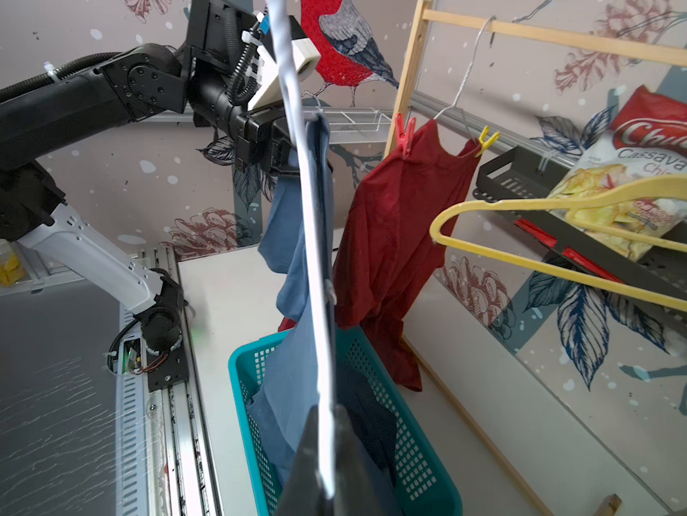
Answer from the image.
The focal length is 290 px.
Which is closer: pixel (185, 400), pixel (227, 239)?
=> Pixel (185, 400).
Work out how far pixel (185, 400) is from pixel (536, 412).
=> 28.9 inches.
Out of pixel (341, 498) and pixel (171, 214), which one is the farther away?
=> Pixel (171, 214).
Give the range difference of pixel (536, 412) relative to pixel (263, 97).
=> 14.0 inches.
